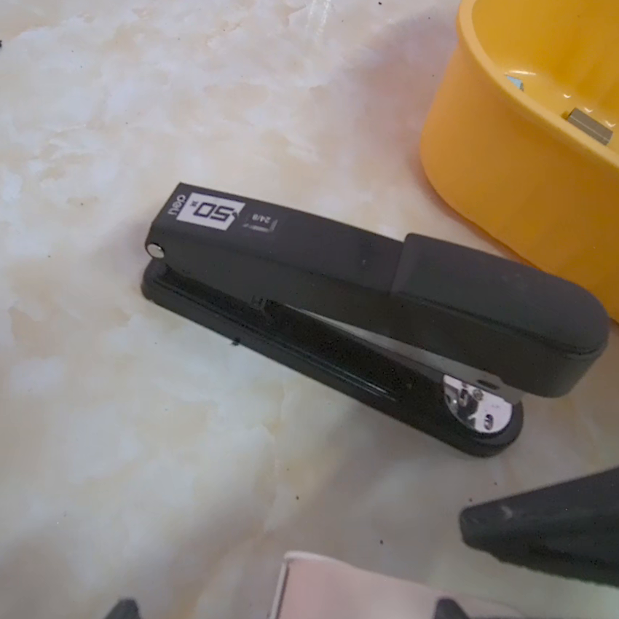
**Is the gripper opening of 7.7 cm too narrow to fit around the black stapler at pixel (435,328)? Answer yes or no.**
No.

**Toward which side of the image, left or right, must the black stapler move to be horizontally centred?**
Left.

